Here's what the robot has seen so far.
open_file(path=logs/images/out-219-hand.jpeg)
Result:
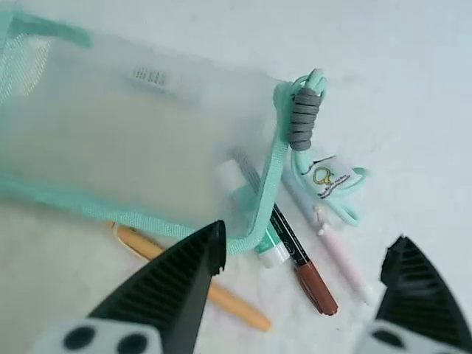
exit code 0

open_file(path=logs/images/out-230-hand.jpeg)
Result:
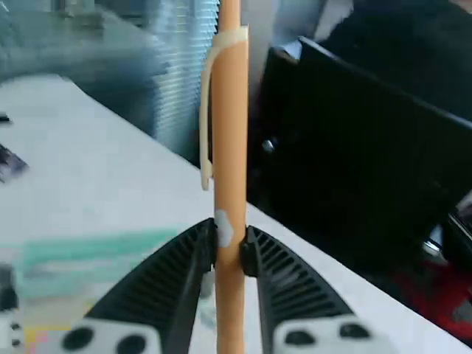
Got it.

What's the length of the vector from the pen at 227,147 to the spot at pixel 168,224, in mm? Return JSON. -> {"answer_mm": 408}
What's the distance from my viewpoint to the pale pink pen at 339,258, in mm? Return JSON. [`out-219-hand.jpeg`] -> {"answer_mm": 245}
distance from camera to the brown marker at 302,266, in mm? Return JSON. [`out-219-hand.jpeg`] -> {"answer_mm": 235}
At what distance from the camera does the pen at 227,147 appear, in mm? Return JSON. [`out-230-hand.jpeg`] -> {"answer_mm": 112}
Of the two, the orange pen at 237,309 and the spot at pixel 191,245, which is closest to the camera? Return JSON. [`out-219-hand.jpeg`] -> {"answer": "spot at pixel 191,245"}
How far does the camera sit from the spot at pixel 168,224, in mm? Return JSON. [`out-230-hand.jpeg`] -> {"answer_mm": 497}
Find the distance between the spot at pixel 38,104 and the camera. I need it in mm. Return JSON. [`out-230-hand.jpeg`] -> {"answer_mm": 603}
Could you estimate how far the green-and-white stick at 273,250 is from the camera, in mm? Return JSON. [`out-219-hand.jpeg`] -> {"answer_mm": 226}
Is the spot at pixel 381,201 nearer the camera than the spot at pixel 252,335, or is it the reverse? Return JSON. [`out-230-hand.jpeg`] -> {"answer": "spot at pixel 252,335"}
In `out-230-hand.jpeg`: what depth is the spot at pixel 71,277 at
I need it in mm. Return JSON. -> {"answer_mm": 391}
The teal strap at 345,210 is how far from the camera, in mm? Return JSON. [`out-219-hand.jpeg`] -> {"answer_mm": 246}
